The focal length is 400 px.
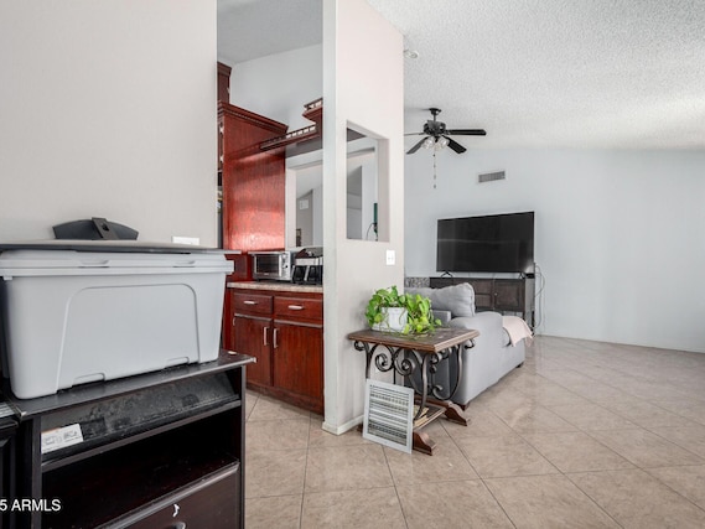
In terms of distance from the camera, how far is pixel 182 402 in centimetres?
112

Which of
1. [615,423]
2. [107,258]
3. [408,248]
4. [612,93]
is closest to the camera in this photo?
[107,258]

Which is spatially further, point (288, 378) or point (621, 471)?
point (288, 378)

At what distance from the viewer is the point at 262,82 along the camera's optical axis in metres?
4.49

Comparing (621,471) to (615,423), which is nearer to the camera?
(621,471)

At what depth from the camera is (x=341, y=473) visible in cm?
203

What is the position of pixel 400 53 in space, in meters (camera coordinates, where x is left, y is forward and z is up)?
(-0.37, 3.00, 1.57)

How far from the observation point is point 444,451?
224 centimetres

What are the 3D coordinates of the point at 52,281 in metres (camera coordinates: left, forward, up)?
(0.65, 0.90, -0.04)

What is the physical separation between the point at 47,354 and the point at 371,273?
200cm

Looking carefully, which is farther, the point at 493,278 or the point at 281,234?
the point at 493,278

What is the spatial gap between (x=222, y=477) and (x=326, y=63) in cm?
231

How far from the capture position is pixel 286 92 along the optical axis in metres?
4.32

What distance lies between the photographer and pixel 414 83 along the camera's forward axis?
145 inches

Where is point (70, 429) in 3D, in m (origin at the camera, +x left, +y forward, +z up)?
(0.62, 0.92, -0.36)

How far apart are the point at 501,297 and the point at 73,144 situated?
5.30 meters

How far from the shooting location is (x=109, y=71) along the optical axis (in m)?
1.37

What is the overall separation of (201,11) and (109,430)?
1536mm

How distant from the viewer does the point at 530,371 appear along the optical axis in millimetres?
3925

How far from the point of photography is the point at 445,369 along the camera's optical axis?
115 inches

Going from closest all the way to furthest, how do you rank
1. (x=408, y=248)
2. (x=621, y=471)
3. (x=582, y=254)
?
(x=621, y=471), (x=582, y=254), (x=408, y=248)

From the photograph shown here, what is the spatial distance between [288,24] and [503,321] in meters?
3.36

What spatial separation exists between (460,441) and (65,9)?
2.62m
